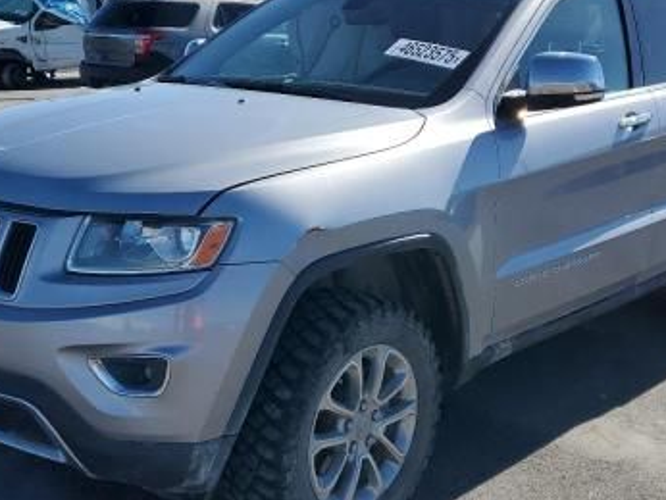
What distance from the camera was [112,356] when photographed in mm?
2597

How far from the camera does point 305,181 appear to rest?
280 centimetres

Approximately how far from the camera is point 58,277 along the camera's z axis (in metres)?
2.65

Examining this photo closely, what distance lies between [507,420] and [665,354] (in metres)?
1.24

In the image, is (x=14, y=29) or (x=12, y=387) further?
(x=14, y=29)

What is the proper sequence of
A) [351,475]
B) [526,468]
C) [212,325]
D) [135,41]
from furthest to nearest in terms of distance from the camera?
[135,41]
[526,468]
[351,475]
[212,325]

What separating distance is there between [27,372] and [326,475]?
3.17 ft

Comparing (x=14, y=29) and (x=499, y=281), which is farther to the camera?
(x=14, y=29)

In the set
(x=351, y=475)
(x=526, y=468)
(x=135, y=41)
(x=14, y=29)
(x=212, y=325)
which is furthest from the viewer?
(x=14, y=29)

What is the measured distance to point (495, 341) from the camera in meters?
3.55

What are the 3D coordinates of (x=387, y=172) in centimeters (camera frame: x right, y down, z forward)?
(17, -24, 302)

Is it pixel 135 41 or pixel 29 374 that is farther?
pixel 135 41

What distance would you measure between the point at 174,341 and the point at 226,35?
2.26 metres

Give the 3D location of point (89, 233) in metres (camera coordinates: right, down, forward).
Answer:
(-0.65, -0.04, 2.67)

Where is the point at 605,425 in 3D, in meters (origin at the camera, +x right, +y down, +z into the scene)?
(1.12, 0.73, 4.15)

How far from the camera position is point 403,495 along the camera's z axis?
10.8 feet

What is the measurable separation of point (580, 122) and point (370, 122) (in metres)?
1.02

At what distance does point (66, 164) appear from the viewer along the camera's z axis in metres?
2.82

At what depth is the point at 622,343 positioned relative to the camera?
512 centimetres

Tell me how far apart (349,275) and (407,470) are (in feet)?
2.21

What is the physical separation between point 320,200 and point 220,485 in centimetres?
89

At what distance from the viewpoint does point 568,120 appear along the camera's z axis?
3735mm

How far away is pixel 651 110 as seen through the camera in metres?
4.19
